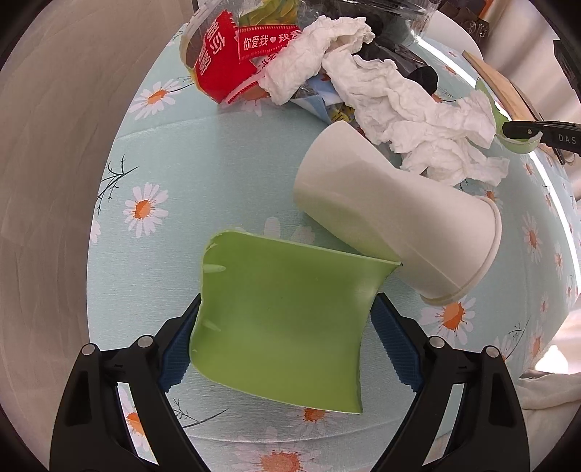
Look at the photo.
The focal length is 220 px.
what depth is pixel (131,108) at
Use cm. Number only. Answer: 16.1
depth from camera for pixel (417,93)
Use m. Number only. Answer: 0.112
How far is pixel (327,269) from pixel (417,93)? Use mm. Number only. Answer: 134
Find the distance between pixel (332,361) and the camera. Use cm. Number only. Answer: 9.6
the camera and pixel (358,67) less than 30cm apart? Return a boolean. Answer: True
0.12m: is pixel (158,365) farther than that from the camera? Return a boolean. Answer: False
